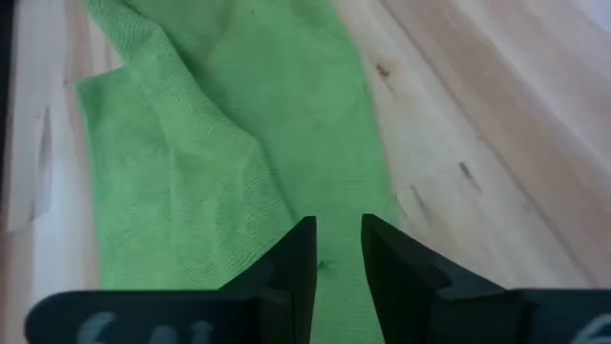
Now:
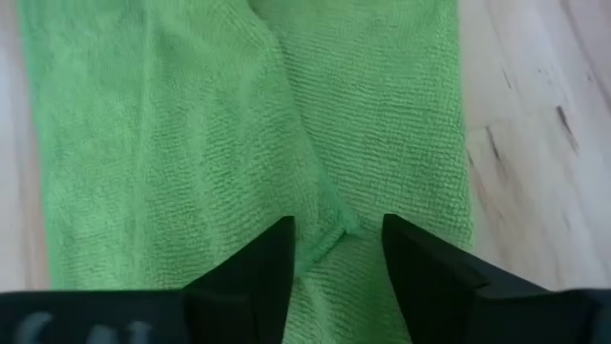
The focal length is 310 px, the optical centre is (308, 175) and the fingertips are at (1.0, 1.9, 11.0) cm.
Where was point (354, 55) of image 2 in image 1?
[307, 148]
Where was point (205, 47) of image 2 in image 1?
[211, 157]
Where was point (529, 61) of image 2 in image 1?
[433, 133]
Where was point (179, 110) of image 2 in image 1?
[196, 202]
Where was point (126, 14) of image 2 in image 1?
[157, 148]
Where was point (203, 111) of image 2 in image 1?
[213, 199]
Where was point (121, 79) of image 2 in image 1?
[154, 193]
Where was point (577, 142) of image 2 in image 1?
[479, 186]
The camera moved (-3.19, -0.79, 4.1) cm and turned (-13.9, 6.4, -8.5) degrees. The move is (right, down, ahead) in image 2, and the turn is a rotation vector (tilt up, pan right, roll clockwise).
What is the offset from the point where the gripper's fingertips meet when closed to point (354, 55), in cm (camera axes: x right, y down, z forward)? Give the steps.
Same point in image 1: (307, 148)
Lens distortion: small
Corrected for the turn = (307, 148) rotated by (13.9, -6.4, 8.5) degrees = (281, 66)
Parallax in x = 281 - 354 = -73 px
Pixels from centre = 281 - 308 = -27 px
Depth = (focal length * move right - pixels from centre * move ahead) / parallax = (310 * (-3.19) - (-27) * 4.1) / (-73) = (-988.9 - (-110.7)) / (-73) = -878.2 / (-73) = 12.0 cm
Right of the camera = (x - centre x) * depth / focal length = (354 - 308) * 12.0 / 310 = 1.8 cm
Down from the camera = (y - centre y) * depth / focal length = (55 - 175) * 12.0 / 310 = -4.6 cm
Offset = (right, down, depth) - fingertips = (1.8, -4.6, 12.0) - (1.0, 1.9, 11.0) = (0.8, -6.5, 1.0) cm
Between the fingers? no
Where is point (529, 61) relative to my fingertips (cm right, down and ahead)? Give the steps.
Same point in image 1: (433, 133)
Lens distortion: small
Corrected for the turn = (433, 133) rotated by (13.9, -6.4, 8.5) degrees = (411, 73)
Parallax in x = 411 - 529 = -118 px
Pixels from centre = 411 - 308 = 103 px
Depth = (focal length * move right - pixels from centre * move ahead) / parallax = (310 * (-3.19) - 103 * 4.1) / (-118) = (-988.9 - 422.3) / (-118) = -1411.2 / (-118) = 12.0 cm
Right of the camera = (x - centre x) * depth / focal length = (529 - 308) * 12.0 / 310 = 8.6 cm
Down from the camera = (y - centre y) * depth / focal length = (61 - 175) * 12.0 / 310 = -4.4 cm
Offset = (right, down, depth) - fingertips = (8.6, -4.4, 12.0) - (1.0, 1.9, 11.0) = (7.6, -6.3, 1.0) cm
Between the fingers? no
